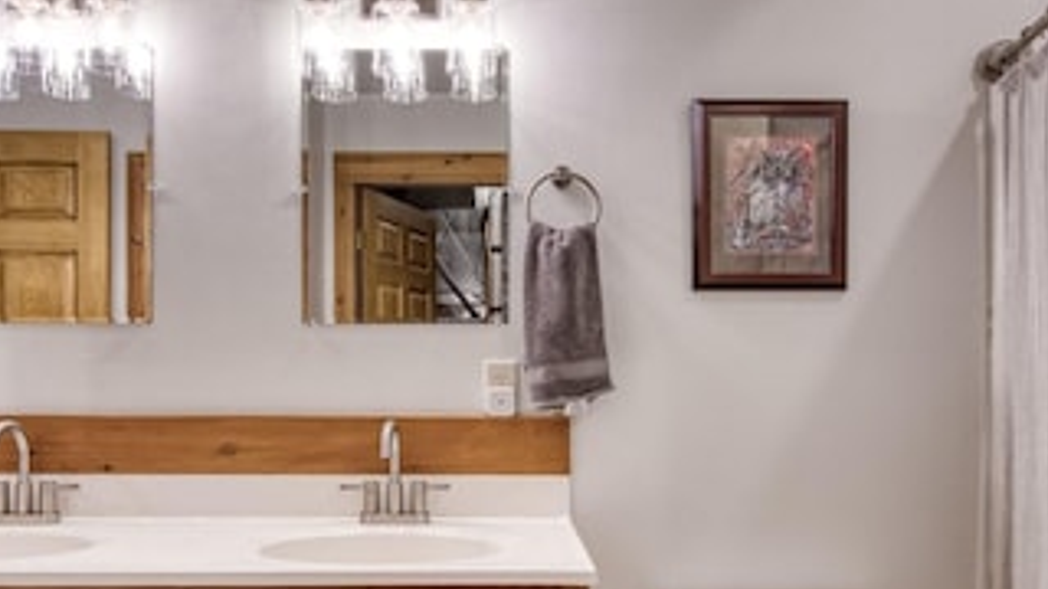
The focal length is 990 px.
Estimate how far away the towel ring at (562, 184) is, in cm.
215.4
